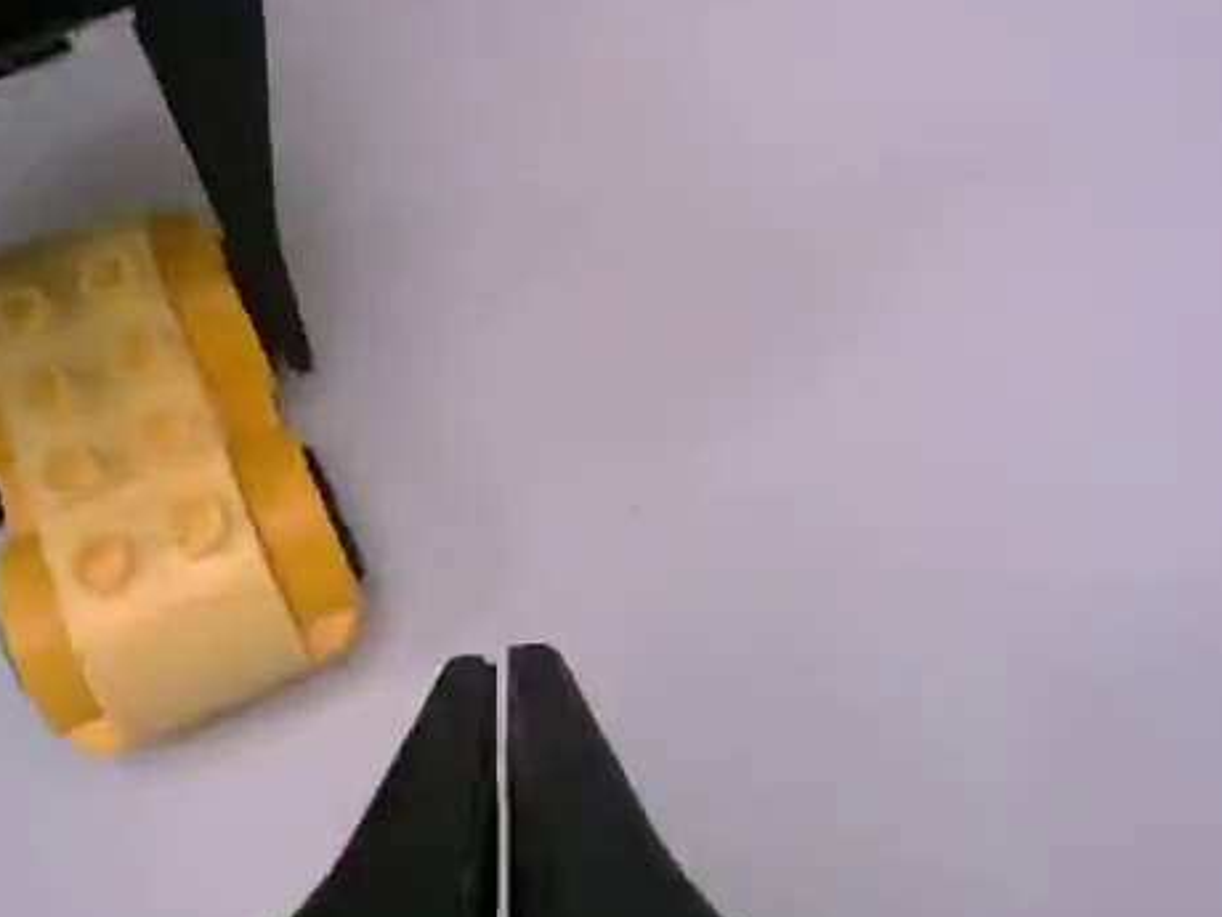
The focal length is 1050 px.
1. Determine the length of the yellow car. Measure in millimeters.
92 mm
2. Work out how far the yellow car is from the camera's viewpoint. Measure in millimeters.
173 mm
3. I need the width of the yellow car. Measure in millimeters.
49 mm
